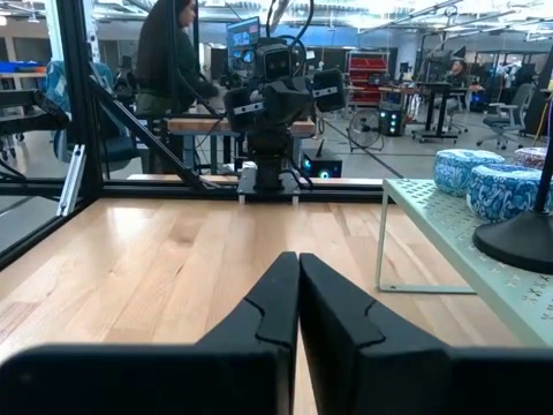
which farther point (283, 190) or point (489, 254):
point (283, 190)
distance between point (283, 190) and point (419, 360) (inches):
28.1
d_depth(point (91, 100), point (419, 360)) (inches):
25.9
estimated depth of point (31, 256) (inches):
20.1
